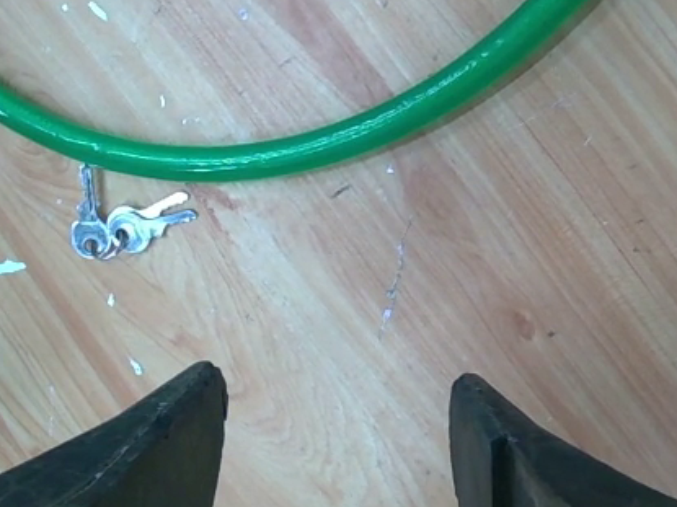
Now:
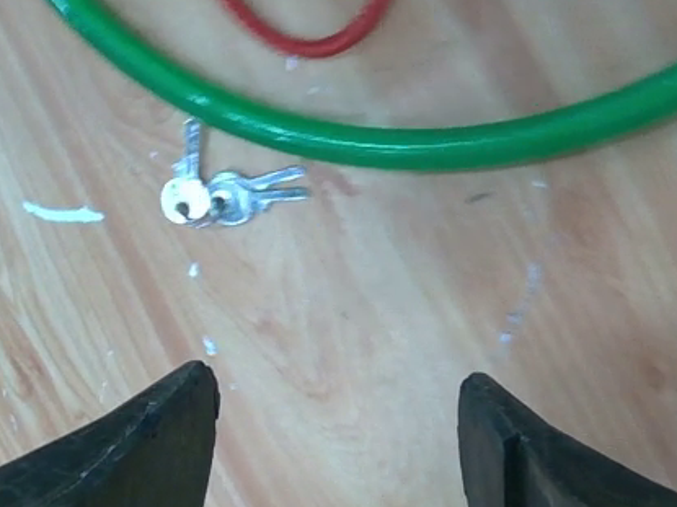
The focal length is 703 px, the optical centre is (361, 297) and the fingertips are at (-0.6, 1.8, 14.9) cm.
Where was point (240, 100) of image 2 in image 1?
[126, 140]
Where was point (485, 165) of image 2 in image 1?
[338, 161]
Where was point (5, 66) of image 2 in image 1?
out of view
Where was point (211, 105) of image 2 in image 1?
[101, 148]
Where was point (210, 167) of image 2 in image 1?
[109, 204]
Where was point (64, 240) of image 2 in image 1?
out of view
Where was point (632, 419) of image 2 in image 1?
[512, 369]
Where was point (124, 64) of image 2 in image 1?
[18, 125]
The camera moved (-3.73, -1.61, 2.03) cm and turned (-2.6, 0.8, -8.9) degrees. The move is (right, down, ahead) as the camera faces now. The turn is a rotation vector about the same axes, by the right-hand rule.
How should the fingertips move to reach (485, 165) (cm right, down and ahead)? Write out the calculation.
In image 1: (338, 161)
Lens distortion: small
Corrected for the turn = (338, 161) rotated by (2.6, -0.8, 8.9) degrees = (352, 125)
Disparity in x = 352 − 485 = -133 px
Pixels from centre = 352 − 361 = -9 px
Depth = (focal length × move right − pixels from centre × move ahead) ÷ disparity = (703 × (-3.73) − (-9) × 2.03) ÷ (-133) = (-2622.19 − (-18.27)) ÷ (-133) = -2603.92 ÷ (-133) = 19.6 cm
Right of the camera = (x − centre x) × depth ÷ focal length = (485 − 361) × 19.6 ÷ 703 = 3.5 cm
Down from the camera = (y − centre y) × depth ÷ focal length = (165 − 297) × 19.6 ÷ 703 = -3.7 cm
Offset = (right, down, depth) − fingertips = (3.5, -3.7, 19.6) − (-0.6, 1.8, 14.9) = (4.1, -5.5, 4.7) cm
If I closed now, would that point be between the fingertips? no
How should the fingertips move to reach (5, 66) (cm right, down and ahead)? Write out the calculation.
In image 1: out of view, so can't triangulate
Estimated depth ≈ 24.2 cm
Right of the camera ≈ -12.4 cm
Down from the camera ≈ -8.1 cm
Offset = (right, down, depth) − fingertips = (-12.4, -8.1, 24.2) − (-0.6, 1.8, 14.9) = (-11.8, -9.9, 9.3) cm
If I closed now, would that point be between the fingertips? no
